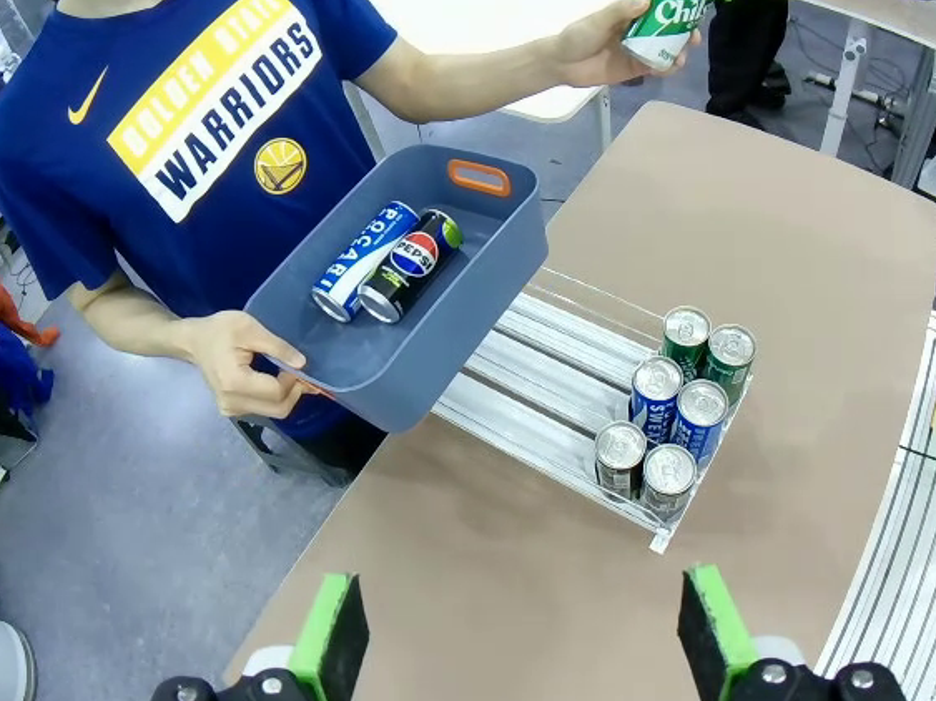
If the black can at (416, 258) were stacked directly on top of the blue-and-white can at (700, 402), which way would the black can at (416, 258) have to shift sideways in the image: left or right?
right
If you subtract the horizontal image position of the blue-and-white can at (700, 402) from that of the black can at (416, 258), measured from the left edge, is the result positive?
no
If pixels are streamed from the bottom row upward, does the black can at (416, 258) arrive before the blue-and-white can at (700, 402)?
no
